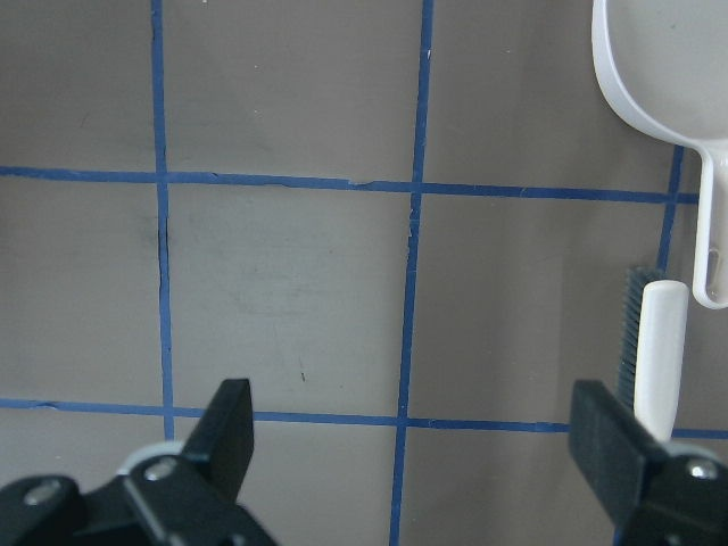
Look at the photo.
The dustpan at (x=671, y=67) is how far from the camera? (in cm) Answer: Roughly 47.8 centimetres
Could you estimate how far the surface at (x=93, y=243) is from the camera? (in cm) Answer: Roughly 50.6 centimetres
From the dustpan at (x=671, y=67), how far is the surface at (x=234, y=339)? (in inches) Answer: Roughly 18.9 inches
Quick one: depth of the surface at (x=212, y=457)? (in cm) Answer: Roughly 10.6 centimetres
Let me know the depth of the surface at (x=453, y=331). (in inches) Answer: Roughly 20.1 inches
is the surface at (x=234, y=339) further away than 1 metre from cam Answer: No
